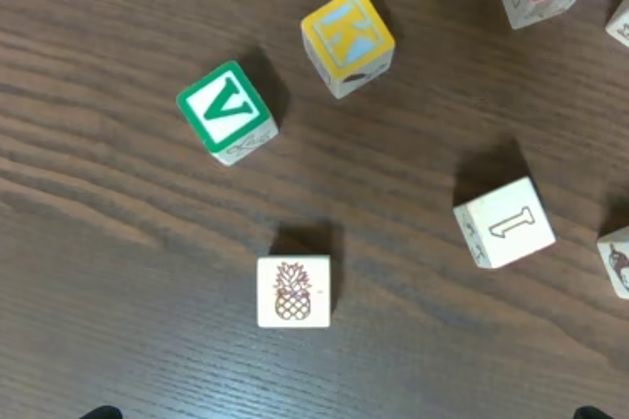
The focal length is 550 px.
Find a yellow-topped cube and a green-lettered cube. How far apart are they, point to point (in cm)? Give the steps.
Yellow-topped cube: pixel (349, 44), depth ≈ 22.8 cm
Green-lettered cube: pixel (223, 106), depth ≈ 22.8 cm
Offset in the image plane ≈ 5.9 cm
Depth offset = 22.8 − 22.8 = 0.0 cm
Distance = √(offset in the image plane² + depth offset²) = √(5.9² + 0.0²) = 5.9 cm
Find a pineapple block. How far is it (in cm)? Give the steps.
Position in the image: (294, 275)
Edges: (257, 291), (329, 291)
Size in the image = 329 − 257 = 72 px
True size ≈ 3.0 cm
Depth = focal length × true size / size in the image = 550 × 3.0 / 72 = 22.9 cm
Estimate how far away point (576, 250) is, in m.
0.259
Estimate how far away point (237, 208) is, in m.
0.259
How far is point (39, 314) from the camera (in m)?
0.259
